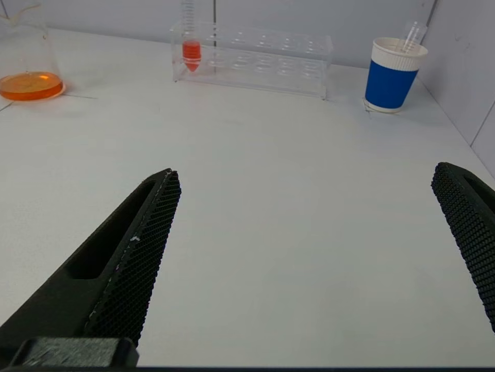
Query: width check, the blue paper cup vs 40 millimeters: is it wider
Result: Yes.
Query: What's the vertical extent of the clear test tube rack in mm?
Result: Approx. 45 millimeters.
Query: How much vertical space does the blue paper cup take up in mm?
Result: Approx. 89 millimeters.
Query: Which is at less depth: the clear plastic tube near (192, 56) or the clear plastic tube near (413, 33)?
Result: The clear plastic tube near (192, 56).
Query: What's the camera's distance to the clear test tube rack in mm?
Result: Approx. 532 millimeters.
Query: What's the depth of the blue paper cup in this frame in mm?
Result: Approx. 462 millimeters.
